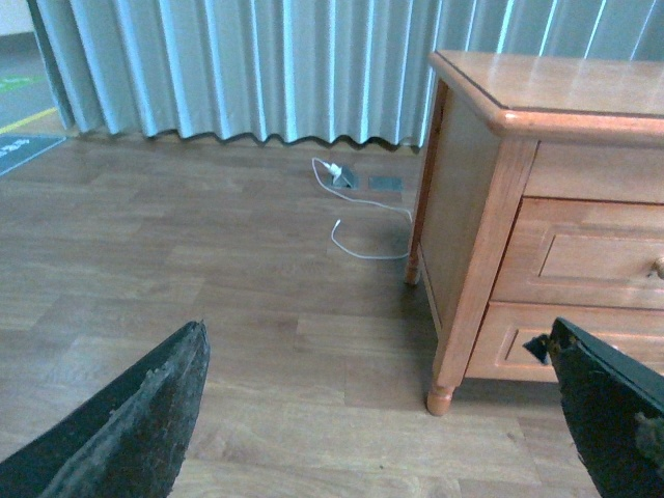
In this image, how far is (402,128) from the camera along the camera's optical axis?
1.737 metres

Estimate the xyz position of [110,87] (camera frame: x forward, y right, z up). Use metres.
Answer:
(1.657, -0.893, 0.676)

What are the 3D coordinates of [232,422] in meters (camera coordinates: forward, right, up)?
(0.676, -0.162, -0.275)

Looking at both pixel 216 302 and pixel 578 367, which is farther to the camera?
pixel 216 302

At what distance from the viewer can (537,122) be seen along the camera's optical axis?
39.0cm

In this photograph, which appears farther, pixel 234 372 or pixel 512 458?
pixel 234 372

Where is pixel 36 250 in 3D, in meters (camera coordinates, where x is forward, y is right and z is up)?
(1.065, -0.766, 0.012)

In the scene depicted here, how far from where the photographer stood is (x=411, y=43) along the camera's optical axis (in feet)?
5.065

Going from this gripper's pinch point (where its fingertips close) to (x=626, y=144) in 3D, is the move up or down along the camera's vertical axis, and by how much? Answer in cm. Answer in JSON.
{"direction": "up", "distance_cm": 13.0}

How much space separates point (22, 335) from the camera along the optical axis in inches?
32.40

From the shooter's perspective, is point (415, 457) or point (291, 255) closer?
point (415, 457)

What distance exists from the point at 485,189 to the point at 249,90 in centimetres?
141.2

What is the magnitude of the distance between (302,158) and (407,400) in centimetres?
116.1

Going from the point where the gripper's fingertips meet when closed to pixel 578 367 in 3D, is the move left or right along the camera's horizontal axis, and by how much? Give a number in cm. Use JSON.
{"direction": "right", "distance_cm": 4.3}

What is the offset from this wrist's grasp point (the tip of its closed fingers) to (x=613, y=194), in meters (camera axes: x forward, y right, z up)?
(0.341, 0.296, 0.087)

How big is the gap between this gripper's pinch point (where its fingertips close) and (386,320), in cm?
80.8

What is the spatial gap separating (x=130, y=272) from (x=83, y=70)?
111.7 centimetres

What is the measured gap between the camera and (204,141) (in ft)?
5.881

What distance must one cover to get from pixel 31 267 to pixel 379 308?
85.2 cm

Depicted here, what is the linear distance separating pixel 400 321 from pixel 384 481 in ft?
1.163

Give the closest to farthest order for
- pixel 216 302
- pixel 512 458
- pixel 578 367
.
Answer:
1. pixel 578 367
2. pixel 512 458
3. pixel 216 302

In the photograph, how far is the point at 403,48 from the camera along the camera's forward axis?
1.533 metres

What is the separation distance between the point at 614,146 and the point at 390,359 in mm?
526

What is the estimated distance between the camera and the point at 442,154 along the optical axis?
704 mm

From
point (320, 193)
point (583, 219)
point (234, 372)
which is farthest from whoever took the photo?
point (320, 193)

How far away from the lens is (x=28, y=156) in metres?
1.585

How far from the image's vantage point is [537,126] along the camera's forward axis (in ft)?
1.284
